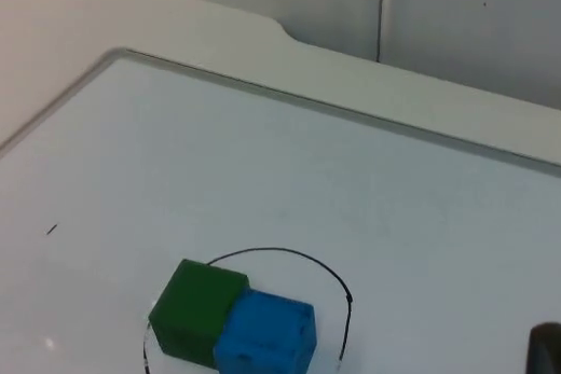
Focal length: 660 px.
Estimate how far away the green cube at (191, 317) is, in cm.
44.2
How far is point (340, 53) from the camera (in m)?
0.710
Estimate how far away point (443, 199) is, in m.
0.551
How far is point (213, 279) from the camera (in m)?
0.439
